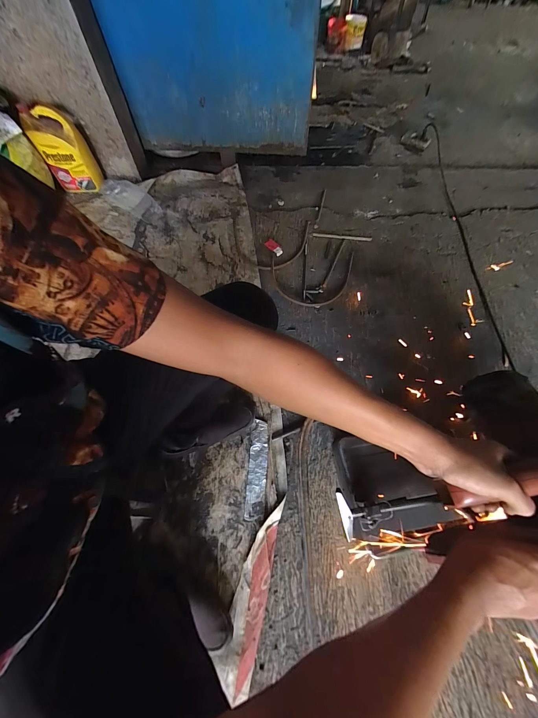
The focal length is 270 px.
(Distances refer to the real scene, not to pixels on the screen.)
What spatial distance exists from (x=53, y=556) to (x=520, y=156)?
1992 millimetres

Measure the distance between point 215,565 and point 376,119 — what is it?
1992 millimetres

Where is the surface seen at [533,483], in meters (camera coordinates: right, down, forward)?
(0.275, 0.130, 0.279)

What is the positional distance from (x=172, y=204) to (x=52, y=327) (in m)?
1.220

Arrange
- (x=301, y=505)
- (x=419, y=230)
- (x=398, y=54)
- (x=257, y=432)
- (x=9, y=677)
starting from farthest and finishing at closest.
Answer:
(x=398, y=54) > (x=419, y=230) > (x=257, y=432) > (x=301, y=505) > (x=9, y=677)

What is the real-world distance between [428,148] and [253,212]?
3.003 ft

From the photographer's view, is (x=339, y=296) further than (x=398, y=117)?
No

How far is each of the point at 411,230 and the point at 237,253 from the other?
68.7cm

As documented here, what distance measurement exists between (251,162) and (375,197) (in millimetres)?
597

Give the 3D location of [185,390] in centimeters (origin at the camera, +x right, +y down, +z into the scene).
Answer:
(-13.8, 5.2, 44.6)

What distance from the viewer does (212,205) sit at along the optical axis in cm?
120.3

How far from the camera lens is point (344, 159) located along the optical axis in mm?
1283

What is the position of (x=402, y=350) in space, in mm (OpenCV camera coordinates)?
(415, -26, 834)

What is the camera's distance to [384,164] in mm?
1236

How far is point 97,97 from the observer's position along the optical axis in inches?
41.45

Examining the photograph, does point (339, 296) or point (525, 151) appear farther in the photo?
point (525, 151)

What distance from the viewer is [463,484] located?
28.3cm

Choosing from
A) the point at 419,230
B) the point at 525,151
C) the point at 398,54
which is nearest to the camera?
the point at 419,230

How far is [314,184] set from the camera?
3.972ft

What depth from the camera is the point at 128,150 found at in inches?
46.54

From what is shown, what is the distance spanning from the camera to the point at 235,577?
23.72 inches

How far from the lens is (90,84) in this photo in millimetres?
1024
